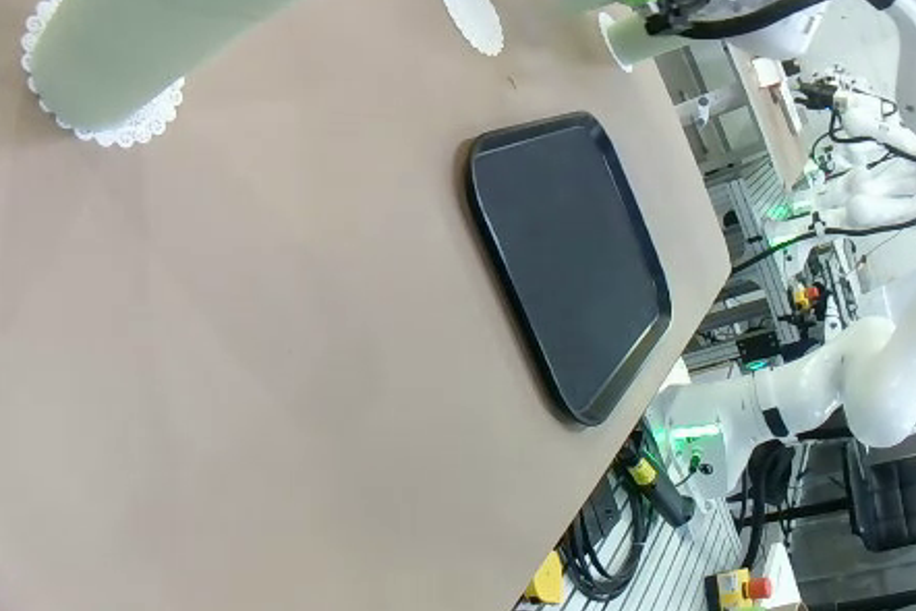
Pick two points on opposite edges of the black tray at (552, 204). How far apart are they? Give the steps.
Actual size ≈ 26.4 cm
Edge pixels: (520, 126), (629, 386)
Size in pixels = sqrt((629 - 520)^2 + (386 - 126)^2) = 282 px
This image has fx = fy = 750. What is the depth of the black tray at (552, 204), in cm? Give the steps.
Depth = focal length * actual size / size in pixels = 750 * 26.4 / 282 = 70.2 cm
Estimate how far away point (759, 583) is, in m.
1.163
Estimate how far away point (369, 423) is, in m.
0.427
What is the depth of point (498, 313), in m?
0.571
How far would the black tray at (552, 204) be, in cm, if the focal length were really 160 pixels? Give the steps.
Depth = focal length * actual size / size in pixels = 160 * 26.4 / 282 = 15.0 cm
